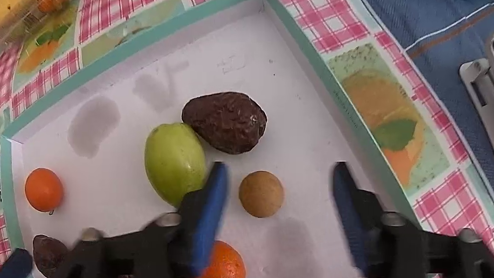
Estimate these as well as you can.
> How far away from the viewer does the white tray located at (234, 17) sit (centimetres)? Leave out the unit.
20.5
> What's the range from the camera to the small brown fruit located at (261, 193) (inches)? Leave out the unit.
5.5
